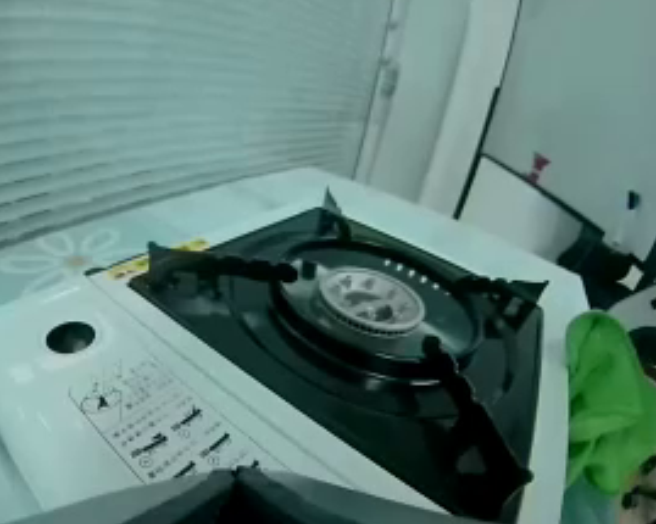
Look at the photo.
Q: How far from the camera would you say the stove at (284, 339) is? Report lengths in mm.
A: 177
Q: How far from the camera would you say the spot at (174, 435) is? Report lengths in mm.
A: 111
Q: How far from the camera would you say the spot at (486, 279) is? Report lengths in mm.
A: 256
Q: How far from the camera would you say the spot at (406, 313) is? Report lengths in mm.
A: 228
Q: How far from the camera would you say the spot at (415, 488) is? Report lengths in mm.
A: 123
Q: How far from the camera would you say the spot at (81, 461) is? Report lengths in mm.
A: 91
